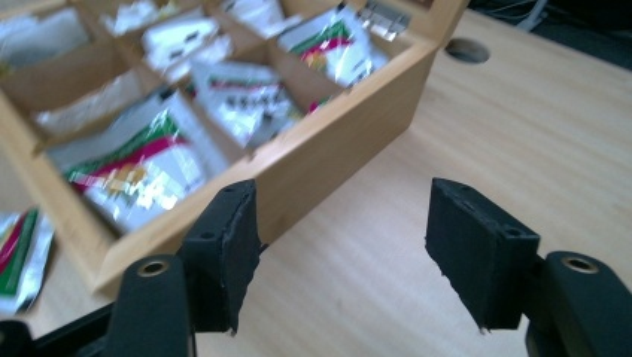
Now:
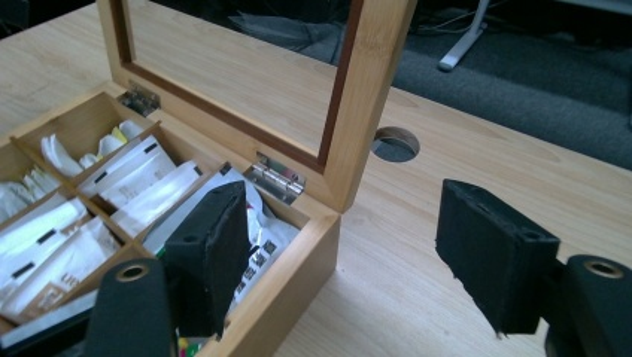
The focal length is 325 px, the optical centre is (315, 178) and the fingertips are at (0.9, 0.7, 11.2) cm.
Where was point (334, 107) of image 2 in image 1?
out of view
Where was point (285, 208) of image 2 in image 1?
[386, 43]
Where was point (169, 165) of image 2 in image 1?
[279, 15]
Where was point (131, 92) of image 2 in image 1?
out of view
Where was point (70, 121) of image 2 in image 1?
out of view
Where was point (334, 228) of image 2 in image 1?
[430, 58]
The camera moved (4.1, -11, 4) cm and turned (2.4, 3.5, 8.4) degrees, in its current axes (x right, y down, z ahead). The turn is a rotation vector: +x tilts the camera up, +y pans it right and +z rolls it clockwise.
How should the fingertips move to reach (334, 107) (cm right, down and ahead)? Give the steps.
Match in image 1: out of view, so can't triangulate
Depth by eye ≈ 15.8 cm
Right of the camera = (x - centre x) * depth / focal length = (334 - 315) * 15.8 / 325 = 0.9 cm
Down from the camera = (y - centre y) * depth / focal length = (107 - 178) * 15.8 / 325 = -3.5 cm
Offset = (right, down, depth) - fingertips = (0.9, -3.5, 15.8) - (0.9, 0.7, 11.2) = (0.0, -4.2, 4.6) cm
Between the fingers? no
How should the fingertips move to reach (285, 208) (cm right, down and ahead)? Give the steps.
Match in image 1: (386, 43)
Lens distortion: small
With the camera's turn undone = (386, 43) rotated by (-2.4, -3.5, -8.4) degrees = (346, 53)
Parallax in y = 53 - 208 = -155 px
Pixels from centre = 53 - 178 = -125 px
Depth = (focal length * move down - pixels from centre * move ahead) / parallax = (325 * (-11) - (-125) * 4) / (-155) = (-3575 - (-500)) / (-155) = -3075 / (-155) = 19.8 cm
Right of the camera = (x - centre x) * depth / focal length = (285 - 315) * 19.8 / 325 = -1.8 cm
Down from the camera = (y - centre y) * depth / focal length = (208 - 178) * 19.8 / 325 = 1.8 cm
Offset = (right, down, depth) - fingertips = (-1.8, 1.8, 19.8) - (0.9, 0.7, 11.2) = (-2.7, 1.1, 8.6) cm
Between the fingers? no
